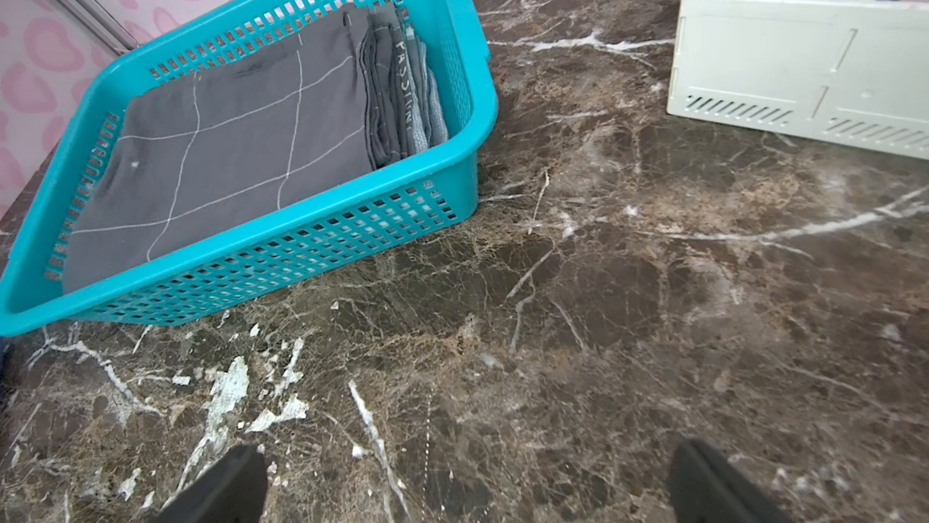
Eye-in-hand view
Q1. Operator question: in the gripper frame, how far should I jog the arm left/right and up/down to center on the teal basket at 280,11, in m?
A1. To center the teal basket at 280,11 on the tool axis, the gripper moves 0.172 m to the left and 0.081 m up.

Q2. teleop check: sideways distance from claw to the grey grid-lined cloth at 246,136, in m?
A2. In the left-right direction, the grey grid-lined cloth at 246,136 is displaced from the claw by 0.172 m to the left.

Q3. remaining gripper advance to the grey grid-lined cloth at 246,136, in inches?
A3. Along the tool axis, the grey grid-lined cloth at 246,136 sits beyond the tool tip by 10.4 in.

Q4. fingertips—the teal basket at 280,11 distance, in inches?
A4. The separation between the fingertips and the teal basket at 280,11 measures 16.5 in.

